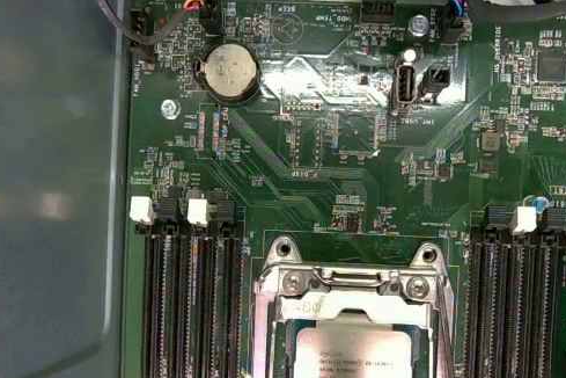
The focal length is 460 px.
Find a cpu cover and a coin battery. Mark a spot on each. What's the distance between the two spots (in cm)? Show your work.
Cpu cover: at (355, 283), depth ≈ 17.2 cm
Coin battery: at (228, 73), depth ≈ 17.1 cm
Offset in the image plane ≈ 9.2 cm
Depth offset = 17.2 − 17.1 = 0.1 cm
Distance = √(offset in the image plane² + depth offset²) = √(9.2² + 0.1²) = 9.2 cm
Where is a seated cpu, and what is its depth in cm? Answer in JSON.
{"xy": [355, 368], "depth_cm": 16.9}
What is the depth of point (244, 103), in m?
0.177
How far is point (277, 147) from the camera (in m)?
0.177
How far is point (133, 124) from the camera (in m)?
0.178
